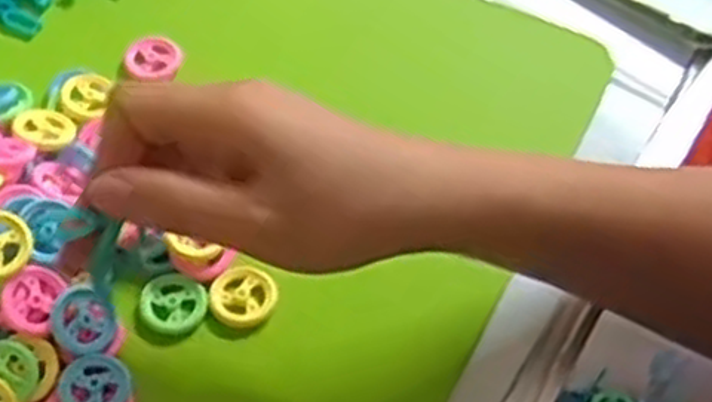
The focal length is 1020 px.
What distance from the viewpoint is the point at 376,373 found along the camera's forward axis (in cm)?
42.7

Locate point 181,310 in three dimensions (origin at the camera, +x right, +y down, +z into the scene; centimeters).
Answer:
(-7.7, 4.8, 44.0)

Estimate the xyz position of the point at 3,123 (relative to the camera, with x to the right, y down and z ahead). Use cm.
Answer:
(-16.5, -3.6, 46.2)

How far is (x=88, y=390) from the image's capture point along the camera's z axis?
0.409 metres

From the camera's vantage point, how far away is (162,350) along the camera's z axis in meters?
0.424

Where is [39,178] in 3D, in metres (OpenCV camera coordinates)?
(-0.145, -0.010, 0.453)

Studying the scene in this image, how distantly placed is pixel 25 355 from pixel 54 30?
0.661 ft

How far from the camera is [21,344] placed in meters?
0.408

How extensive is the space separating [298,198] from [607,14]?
28.4 centimetres

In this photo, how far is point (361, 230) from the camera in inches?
13.96

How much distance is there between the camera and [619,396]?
79.4 cm

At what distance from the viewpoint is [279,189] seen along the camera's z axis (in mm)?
339

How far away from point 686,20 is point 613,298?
0.652 feet

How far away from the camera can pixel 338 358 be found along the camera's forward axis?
0.427 metres

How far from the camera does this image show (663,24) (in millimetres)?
553
